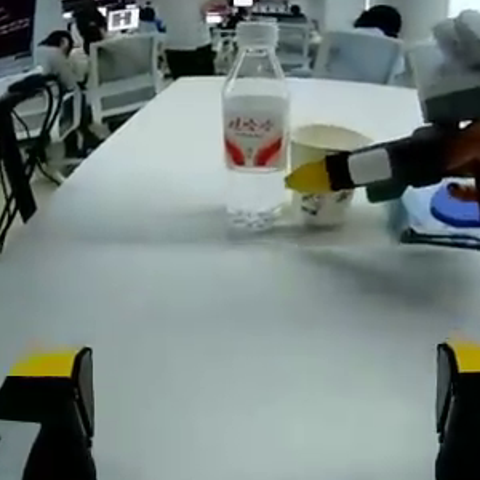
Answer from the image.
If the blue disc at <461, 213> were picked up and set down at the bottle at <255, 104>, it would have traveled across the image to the left.
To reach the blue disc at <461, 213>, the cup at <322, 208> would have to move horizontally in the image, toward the right.
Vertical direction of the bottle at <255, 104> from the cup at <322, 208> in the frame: up
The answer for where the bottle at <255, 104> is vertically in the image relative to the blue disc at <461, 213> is up.
